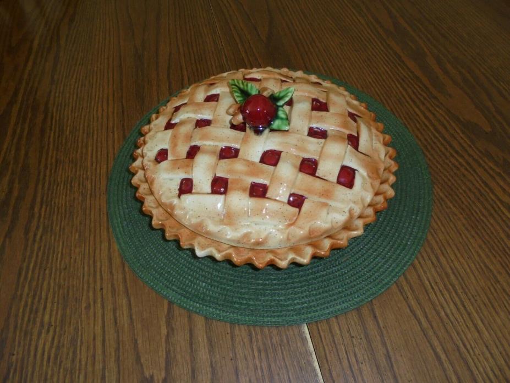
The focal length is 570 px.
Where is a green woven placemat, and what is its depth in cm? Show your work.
Position in the image: (275, 284)
Edges: (130, 264), (425, 233)
Size in the image = sqrt((425 - 130)**2 + (264 - 233)**2) = 297 px
Actual size ~ 33.1 cm
Distance = focal length * actual size / size in the image = 570 * 33.1 / 297 = 63.5 cm
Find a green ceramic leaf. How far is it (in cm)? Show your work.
Position in the image: (242, 89)
Edges: (229, 85), (257, 93)
Size in the image = sqrt((257 - 229)**2 + (93 - 85)**2) = 29 px
Actual size ~ 3.2 cm
Distance = focal length * actual size / size in the image = 570 * 3.2 / 29 = 62.9 cm
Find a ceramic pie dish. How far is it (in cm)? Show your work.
Position in the image: (262, 167)
Edges: (130, 169), (396, 167)
Size in the image = sqrt((396 - 130)**2 + (169 - 167)**2) = 266 px
Actual size ~ 28.3 cm
Distance = focal length * actual size / size in the image = 570 * 28.3 / 266 = 60.6 cm
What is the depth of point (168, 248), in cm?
65.1
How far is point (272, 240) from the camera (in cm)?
58.6
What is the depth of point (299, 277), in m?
0.63
